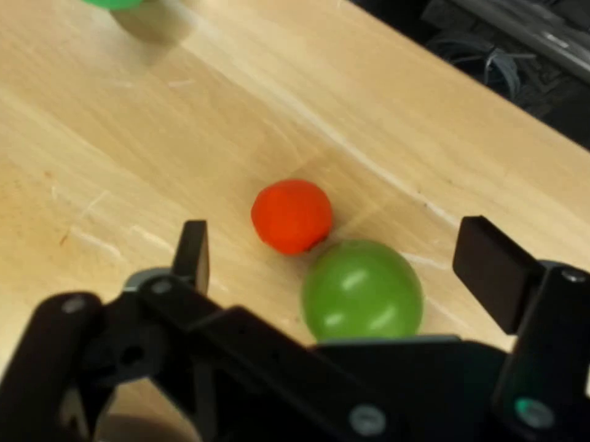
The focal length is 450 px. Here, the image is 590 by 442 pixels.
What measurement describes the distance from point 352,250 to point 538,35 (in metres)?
0.179

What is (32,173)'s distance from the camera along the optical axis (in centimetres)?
30.1

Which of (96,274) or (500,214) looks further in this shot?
(96,274)

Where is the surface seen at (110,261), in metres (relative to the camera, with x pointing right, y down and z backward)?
(-0.126, 0.028, -0.301)

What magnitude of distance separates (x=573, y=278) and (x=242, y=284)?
210 millimetres

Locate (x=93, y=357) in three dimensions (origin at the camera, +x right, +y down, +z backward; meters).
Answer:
(-0.044, 0.030, -0.096)

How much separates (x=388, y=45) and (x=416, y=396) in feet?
0.763

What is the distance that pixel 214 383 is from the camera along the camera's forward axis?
9.0 cm

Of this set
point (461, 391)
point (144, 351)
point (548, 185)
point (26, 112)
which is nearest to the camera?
point (461, 391)

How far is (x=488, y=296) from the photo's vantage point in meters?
0.144

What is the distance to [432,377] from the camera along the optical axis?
0.277 feet

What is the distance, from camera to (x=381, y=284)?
0.743 ft

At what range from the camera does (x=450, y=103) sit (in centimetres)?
26.7

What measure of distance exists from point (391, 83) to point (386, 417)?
234 mm

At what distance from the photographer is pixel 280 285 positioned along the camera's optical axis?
0.947 ft

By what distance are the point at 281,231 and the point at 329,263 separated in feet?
0.102

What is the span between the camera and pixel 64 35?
0.951 ft

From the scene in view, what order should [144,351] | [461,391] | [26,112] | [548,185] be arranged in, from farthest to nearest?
1. [26,112]
2. [548,185]
3. [144,351]
4. [461,391]

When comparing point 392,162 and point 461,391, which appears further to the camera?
point 392,162

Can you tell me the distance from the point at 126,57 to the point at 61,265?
149 millimetres

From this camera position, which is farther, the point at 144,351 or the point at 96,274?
the point at 96,274

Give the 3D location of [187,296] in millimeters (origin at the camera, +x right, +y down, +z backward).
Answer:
(-25, 18, -105)

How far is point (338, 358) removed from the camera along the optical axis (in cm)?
8.9
